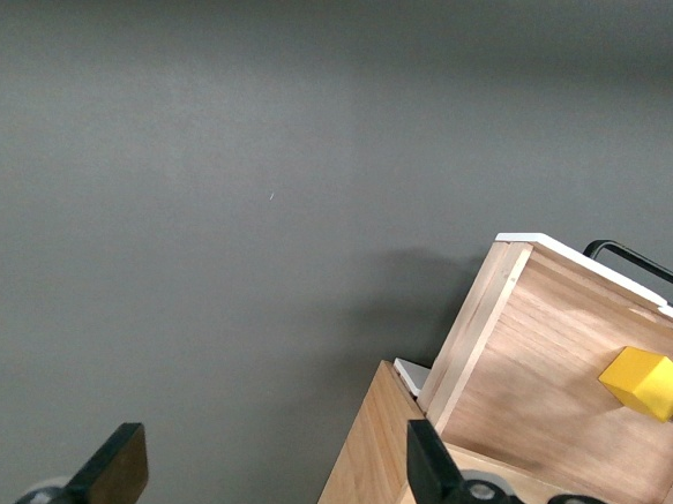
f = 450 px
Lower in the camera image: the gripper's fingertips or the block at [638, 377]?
The gripper's fingertips.
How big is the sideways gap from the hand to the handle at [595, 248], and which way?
29.2 cm right.
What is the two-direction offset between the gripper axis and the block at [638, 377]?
33.9 cm right, 5.7 cm down.
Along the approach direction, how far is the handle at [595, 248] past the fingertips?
27.9 cm.
